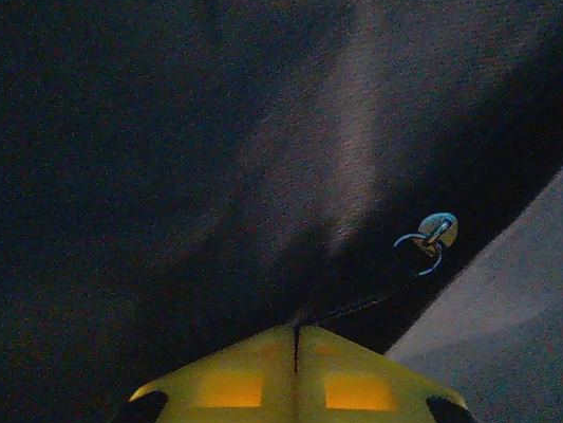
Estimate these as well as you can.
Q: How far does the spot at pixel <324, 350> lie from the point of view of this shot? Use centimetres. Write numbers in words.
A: eight centimetres
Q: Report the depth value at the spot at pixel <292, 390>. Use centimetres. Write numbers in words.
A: seven centimetres
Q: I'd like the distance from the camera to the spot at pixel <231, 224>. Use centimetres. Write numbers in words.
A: nine centimetres
